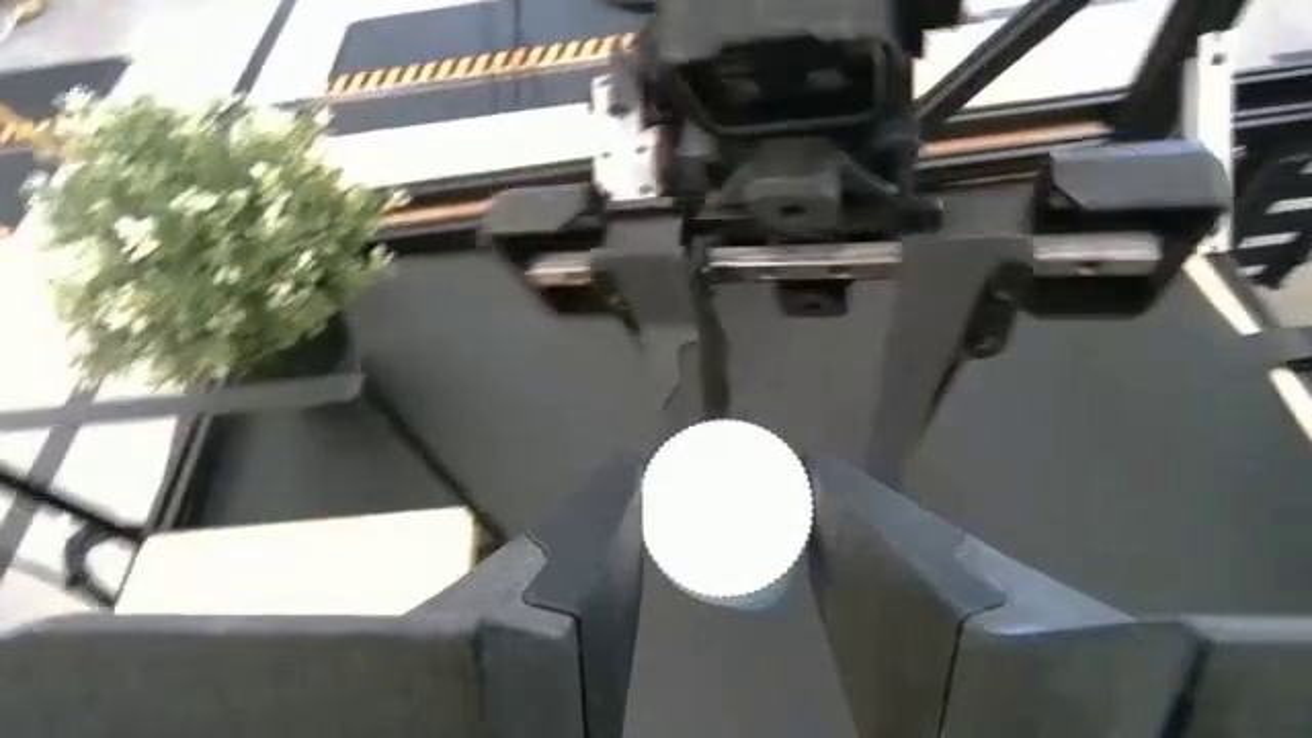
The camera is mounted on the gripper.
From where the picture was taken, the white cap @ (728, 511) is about 9 centimeters away.
